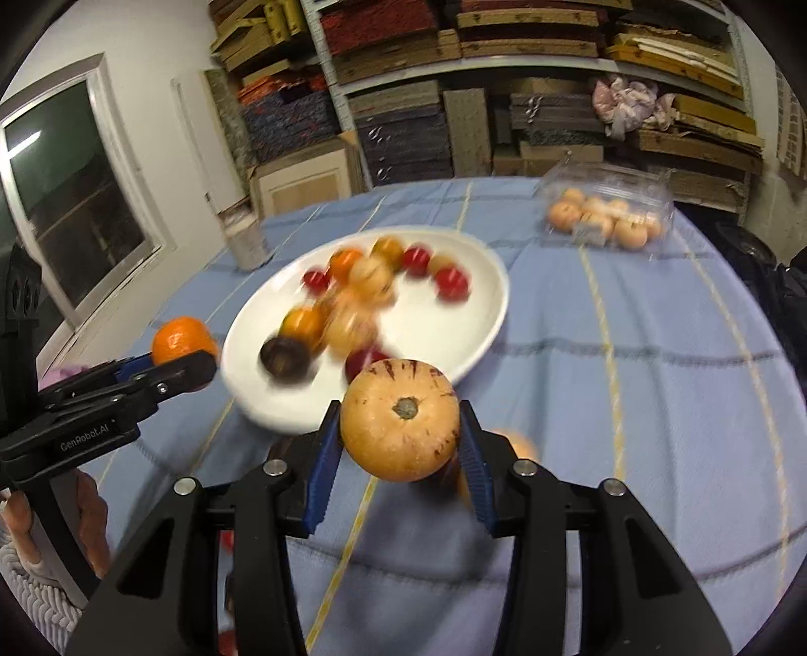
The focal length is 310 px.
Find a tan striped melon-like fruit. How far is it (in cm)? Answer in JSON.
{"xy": [400, 427], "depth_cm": 10.0}
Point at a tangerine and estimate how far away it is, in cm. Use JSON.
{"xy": [179, 339], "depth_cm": 14.8}
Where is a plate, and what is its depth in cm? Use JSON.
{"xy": [474, 323], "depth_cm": 23.7}
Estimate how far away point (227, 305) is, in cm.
39.8
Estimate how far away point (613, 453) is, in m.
0.14
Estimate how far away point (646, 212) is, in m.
0.24
